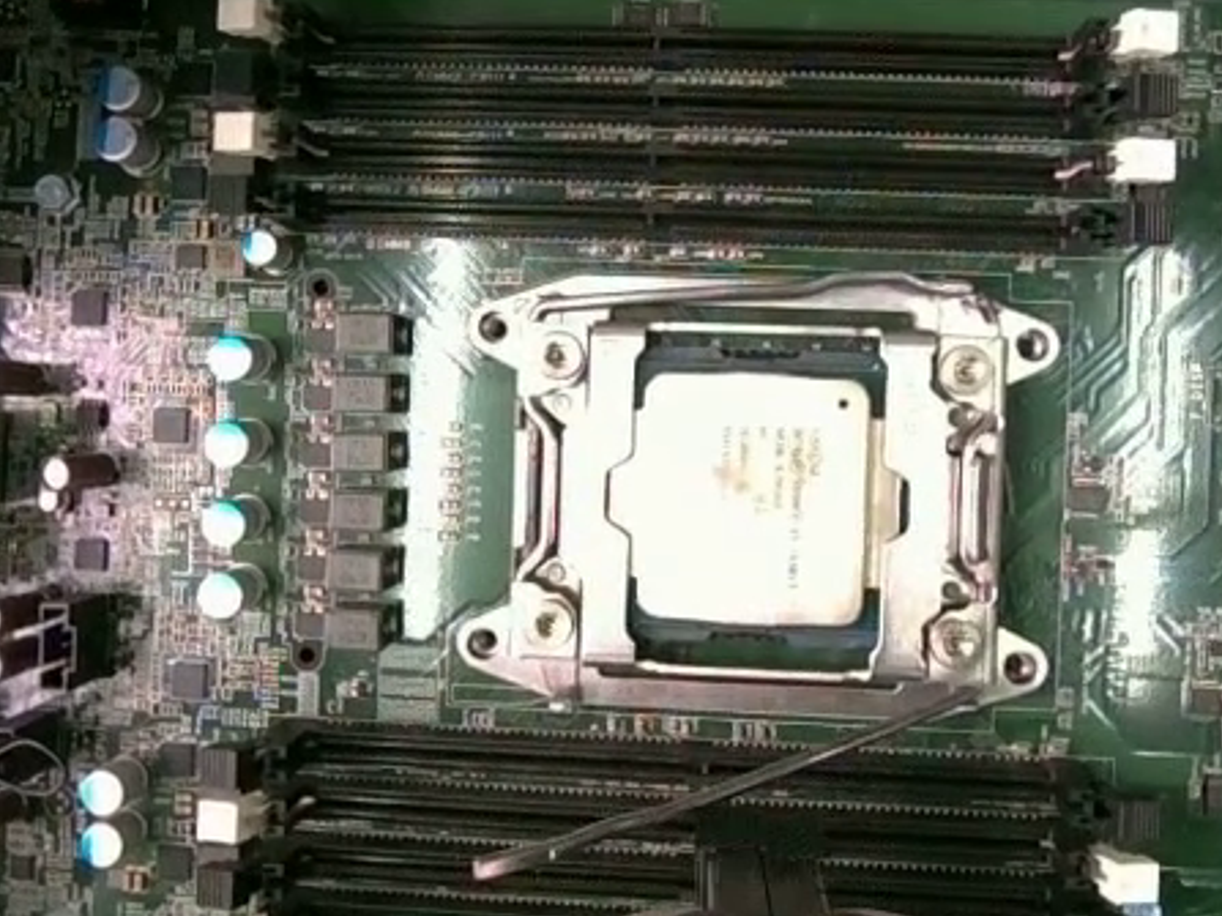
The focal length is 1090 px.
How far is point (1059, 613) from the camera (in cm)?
18.8
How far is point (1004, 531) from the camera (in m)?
0.189
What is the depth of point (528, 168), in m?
0.192
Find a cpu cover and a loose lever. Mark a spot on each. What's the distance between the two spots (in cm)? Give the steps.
Cpu cover: at (556, 504), depth ≈ 18.8 cm
Loose lever: at (679, 799), depth ≈ 18.1 cm
Difference in the image plane ≈ 5.3 cm
Depth difference = 18.8 - 18.1 = 0.7 cm
Straight-line distance = √(difference in the image plane² + depth difference²) = √(5.3² + 0.7²) = 5.3 cm
